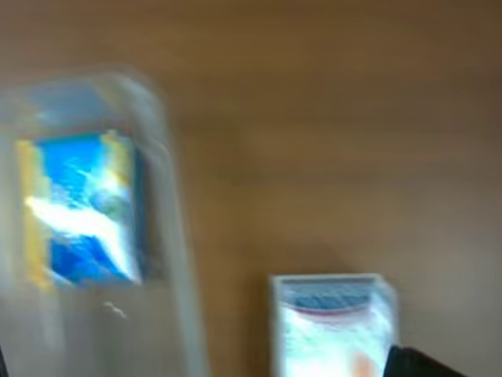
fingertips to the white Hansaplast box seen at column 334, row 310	8.7 in
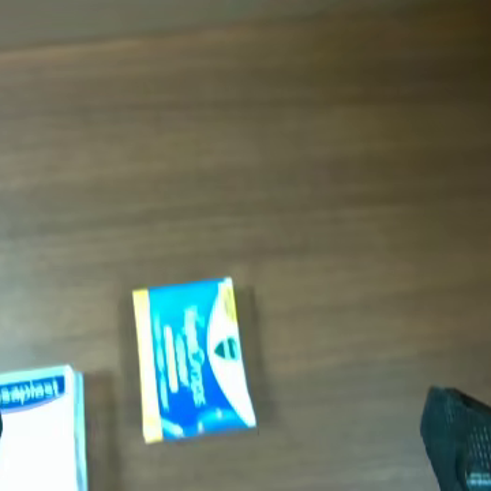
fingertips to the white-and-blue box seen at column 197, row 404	9.4 in
